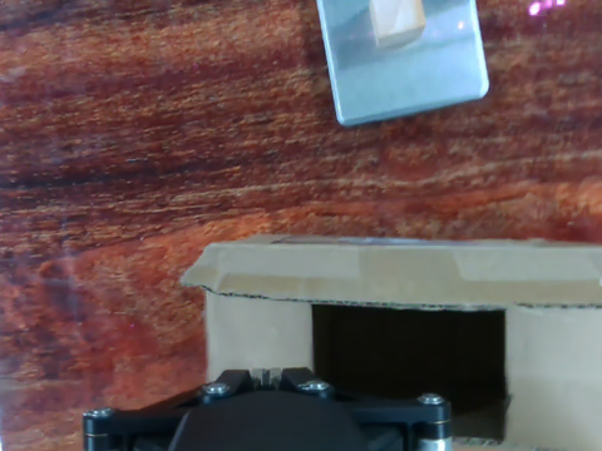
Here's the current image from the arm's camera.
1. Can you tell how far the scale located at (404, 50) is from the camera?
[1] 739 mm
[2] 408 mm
2
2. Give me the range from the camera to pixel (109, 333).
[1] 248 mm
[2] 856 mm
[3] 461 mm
3
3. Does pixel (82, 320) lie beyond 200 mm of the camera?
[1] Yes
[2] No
1
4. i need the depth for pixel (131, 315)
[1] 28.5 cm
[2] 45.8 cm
2
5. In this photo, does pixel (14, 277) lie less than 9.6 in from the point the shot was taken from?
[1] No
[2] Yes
1
